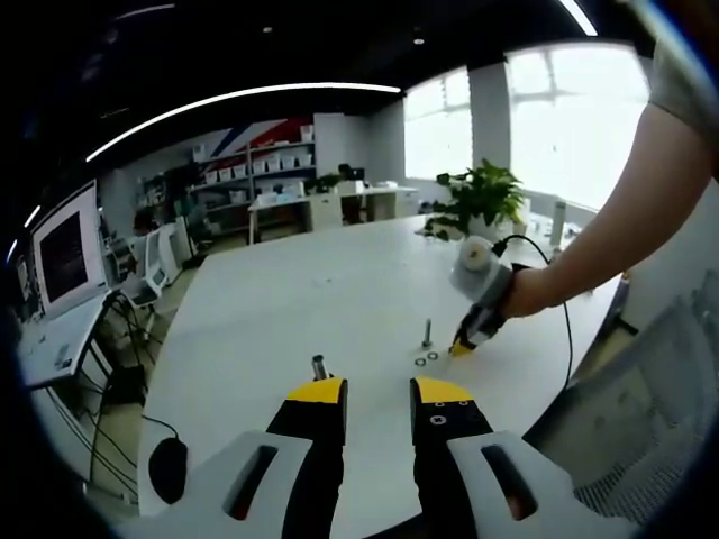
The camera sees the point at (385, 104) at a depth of 166.2 in.
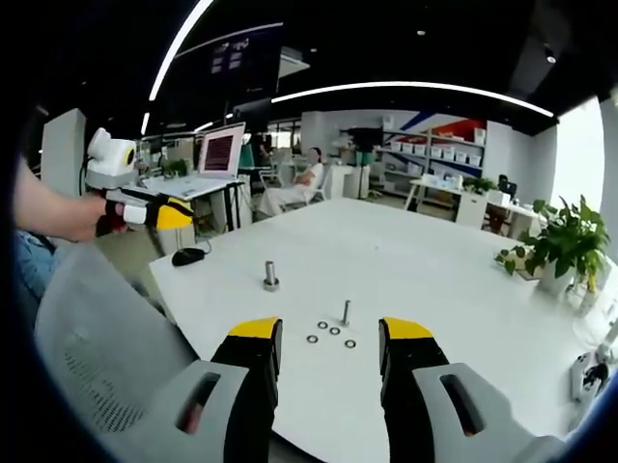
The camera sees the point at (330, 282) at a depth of 18.6 in.
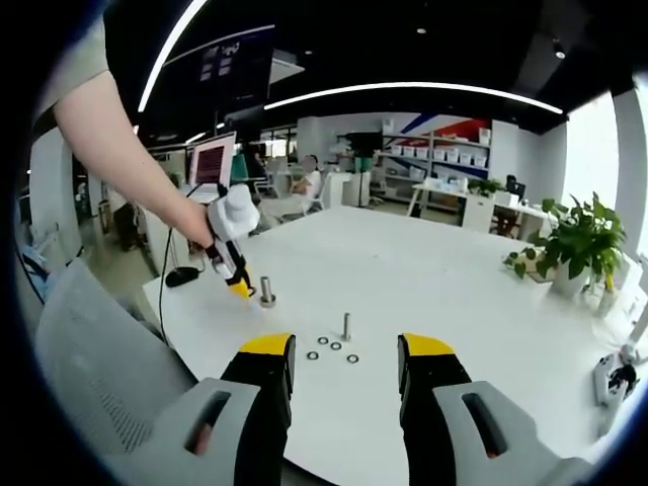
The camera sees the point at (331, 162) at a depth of 229.8 in.
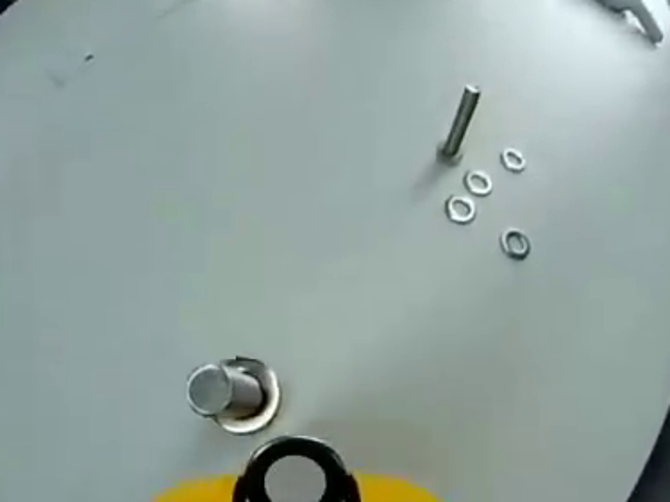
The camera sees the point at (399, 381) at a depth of 7.2 in.
